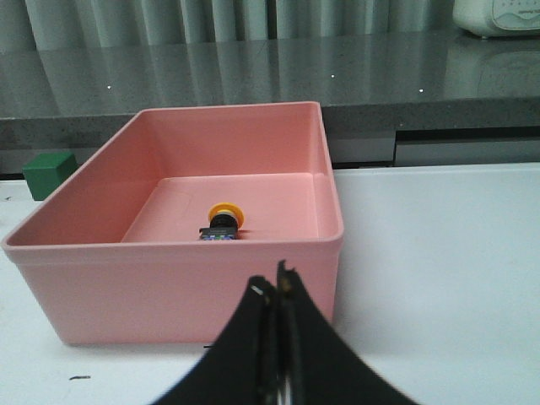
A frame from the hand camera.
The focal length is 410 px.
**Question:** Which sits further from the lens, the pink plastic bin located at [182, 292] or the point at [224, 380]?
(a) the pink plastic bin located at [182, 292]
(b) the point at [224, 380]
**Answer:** (a) the pink plastic bin located at [182, 292]

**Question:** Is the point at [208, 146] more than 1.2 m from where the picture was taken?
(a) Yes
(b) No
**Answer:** (b) No

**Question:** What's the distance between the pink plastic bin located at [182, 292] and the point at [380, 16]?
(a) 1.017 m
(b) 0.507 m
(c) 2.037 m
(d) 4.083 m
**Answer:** (a) 1.017 m

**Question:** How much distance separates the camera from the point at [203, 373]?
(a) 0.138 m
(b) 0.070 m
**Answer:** (b) 0.070 m

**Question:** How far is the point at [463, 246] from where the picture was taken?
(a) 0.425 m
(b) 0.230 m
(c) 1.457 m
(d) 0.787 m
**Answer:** (a) 0.425 m

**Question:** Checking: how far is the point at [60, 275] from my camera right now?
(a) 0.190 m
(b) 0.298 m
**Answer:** (b) 0.298 m

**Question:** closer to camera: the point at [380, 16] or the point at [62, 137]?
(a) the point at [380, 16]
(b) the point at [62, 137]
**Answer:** (b) the point at [62, 137]

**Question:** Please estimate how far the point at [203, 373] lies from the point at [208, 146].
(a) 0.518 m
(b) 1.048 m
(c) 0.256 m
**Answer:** (a) 0.518 m

